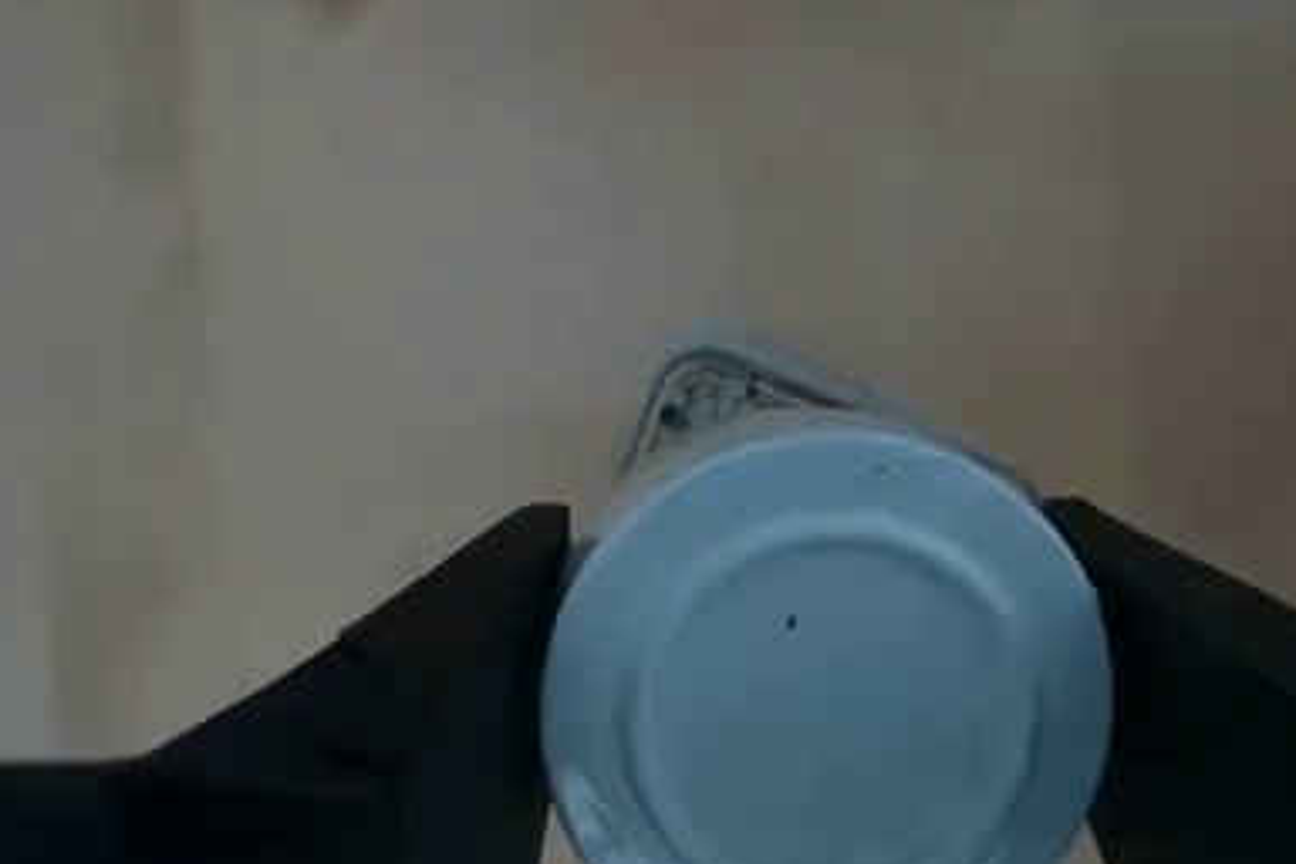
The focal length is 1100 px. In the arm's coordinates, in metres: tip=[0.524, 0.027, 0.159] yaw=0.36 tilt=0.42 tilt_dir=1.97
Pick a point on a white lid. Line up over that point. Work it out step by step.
White lid: pixel (831, 680)
Going straight down, the gripper lands at: (806, 546)
Offset right in the image ≈ 0.000 m
Offset up in the image ≈ -0.008 m
Image right, in the arm's axes = (cos(yaw), sin(yaw)) = (cos(0.36), sin(0.36)) = (0.936, 0.352)
Image up, in the arm's axes = (-sin(yaw), cos(yaw)) = (-0.352, 0.936)
Move = offset right × image right + offset up × image up = 0.000 × (0.936, 0.352) + (-0.008) × (-0.352, 0.936) = (0.003, -0.007) m
New position = tip + move = (0.524, 0.027) + (0.003, -0.007) = (0.527, 0.020) m
Length of the move = √(0.003² + (-0.007)²) = 0.008 m
Lined up before the move (within 0.02 m)? 0.008 < 0.02, so yes
